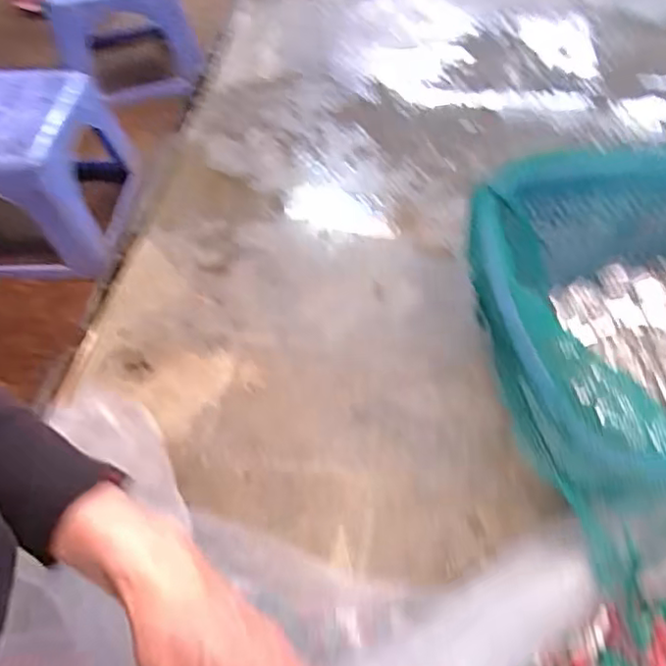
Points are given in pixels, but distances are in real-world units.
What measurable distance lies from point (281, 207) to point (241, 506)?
41.0 cm

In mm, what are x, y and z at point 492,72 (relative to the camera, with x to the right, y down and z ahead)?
(341, -554, 1234)

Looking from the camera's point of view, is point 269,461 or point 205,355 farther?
point 205,355

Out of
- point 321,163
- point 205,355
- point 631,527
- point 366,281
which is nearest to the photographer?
point 631,527

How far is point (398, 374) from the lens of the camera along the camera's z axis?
684 millimetres

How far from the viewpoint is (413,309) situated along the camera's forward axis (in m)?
0.757

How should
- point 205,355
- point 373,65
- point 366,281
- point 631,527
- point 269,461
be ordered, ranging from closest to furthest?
point 631,527, point 269,461, point 205,355, point 366,281, point 373,65

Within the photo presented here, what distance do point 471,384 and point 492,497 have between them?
0.123 m

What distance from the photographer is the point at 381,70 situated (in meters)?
1.227

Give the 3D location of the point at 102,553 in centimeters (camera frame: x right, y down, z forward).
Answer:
(-11.3, 11.0, 34.0)

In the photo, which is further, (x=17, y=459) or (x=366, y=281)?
(x=366, y=281)

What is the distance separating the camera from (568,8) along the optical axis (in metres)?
1.440

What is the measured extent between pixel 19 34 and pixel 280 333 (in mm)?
1285

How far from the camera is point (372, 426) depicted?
653 mm

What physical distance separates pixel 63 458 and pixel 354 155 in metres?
0.684

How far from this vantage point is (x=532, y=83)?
1.273 meters

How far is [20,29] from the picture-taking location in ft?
5.008

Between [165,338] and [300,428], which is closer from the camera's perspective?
[300,428]

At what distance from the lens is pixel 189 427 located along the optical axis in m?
0.669

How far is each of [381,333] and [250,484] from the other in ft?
0.725

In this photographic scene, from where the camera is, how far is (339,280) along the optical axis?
2.560 ft

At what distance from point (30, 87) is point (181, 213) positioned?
310 mm

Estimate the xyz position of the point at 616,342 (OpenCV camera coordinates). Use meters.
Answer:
(0.328, 0.010, 0.675)
